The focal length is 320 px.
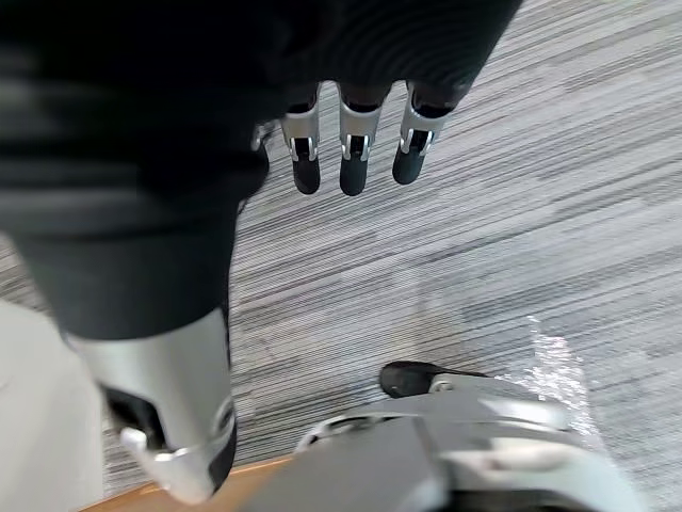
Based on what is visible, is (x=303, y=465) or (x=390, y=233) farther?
(x=390, y=233)

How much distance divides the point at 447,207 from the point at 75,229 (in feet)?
1.841

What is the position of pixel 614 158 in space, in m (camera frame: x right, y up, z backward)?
(0.441, 0.171, -0.498)

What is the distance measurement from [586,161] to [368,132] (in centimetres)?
51.7

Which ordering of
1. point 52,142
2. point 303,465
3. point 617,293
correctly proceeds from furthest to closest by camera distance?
1. point 617,293
2. point 303,465
3. point 52,142

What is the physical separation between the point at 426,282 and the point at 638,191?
340mm

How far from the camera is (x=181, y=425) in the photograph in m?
0.070

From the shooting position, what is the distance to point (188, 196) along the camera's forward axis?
0.046 m

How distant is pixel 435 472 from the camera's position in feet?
0.372

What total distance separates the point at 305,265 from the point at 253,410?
268 mm

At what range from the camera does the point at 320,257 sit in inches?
23.10

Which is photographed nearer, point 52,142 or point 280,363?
point 52,142

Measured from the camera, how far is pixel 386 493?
10.9 centimetres

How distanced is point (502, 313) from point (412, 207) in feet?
0.731

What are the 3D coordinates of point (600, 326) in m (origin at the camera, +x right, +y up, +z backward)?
(0.378, -0.083, -0.450)

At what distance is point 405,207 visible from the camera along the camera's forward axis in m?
0.566

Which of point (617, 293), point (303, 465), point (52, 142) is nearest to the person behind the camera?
point (52, 142)

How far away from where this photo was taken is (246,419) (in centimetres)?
55.3

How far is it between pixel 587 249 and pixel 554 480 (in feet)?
1.618

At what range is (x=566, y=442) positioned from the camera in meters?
0.123

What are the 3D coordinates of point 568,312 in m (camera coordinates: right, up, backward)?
(0.342, -0.064, -0.465)

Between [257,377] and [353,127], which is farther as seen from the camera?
[257,377]

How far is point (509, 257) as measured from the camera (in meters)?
0.502
